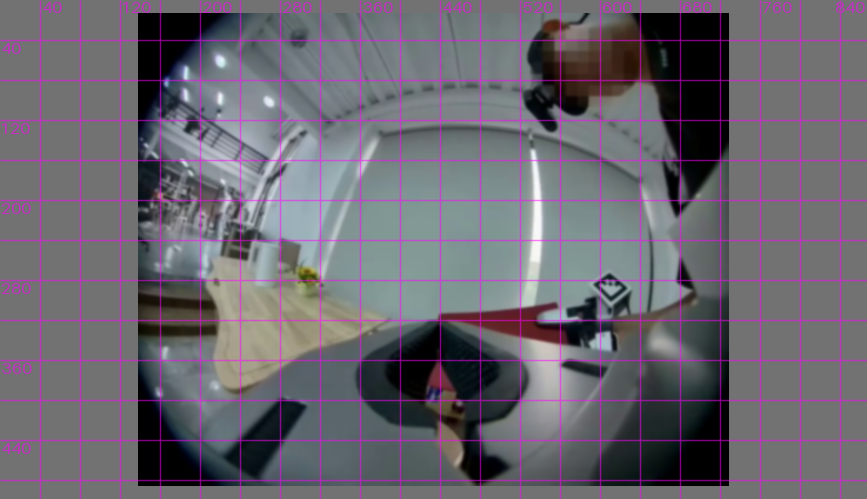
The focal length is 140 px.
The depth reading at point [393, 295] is 102.4 cm.
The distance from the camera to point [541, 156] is 95.0 cm.
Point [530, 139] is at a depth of 99.6 cm.
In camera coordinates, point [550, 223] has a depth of 86.0 cm.
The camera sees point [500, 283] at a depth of 89.4 cm.
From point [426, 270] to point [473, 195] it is 67.3 cm.
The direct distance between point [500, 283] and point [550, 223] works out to 58.8 cm.
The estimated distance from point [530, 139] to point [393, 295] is 190.4 cm.
